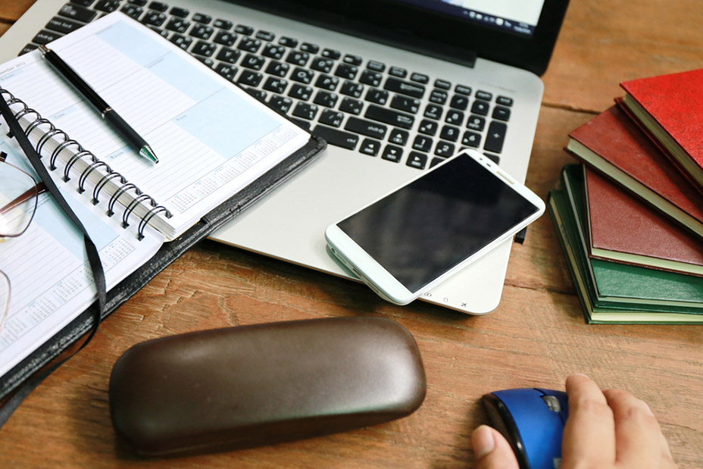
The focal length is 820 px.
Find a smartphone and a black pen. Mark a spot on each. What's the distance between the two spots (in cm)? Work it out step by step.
Smartphone: pixel (432, 226), depth ≈ 50.3 cm
Black pen: pixel (100, 104), depth ≈ 52.2 cm
Gap in the image plane ≈ 22.3 cm
Depth gap = 52.2 - 50.3 = 1.9 cm
Straight-line distance = sqrt(gap in the image plane^2 + depth gap^2) = sqrt(22.3^2 + 1.9^2) = 22.4 cm
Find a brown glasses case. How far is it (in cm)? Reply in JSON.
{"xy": [264, 383], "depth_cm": 41.7}
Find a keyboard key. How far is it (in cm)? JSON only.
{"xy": [389, 117], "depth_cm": 57.4}
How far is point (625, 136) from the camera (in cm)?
55.1
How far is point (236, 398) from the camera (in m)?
0.412
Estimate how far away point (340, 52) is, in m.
0.616
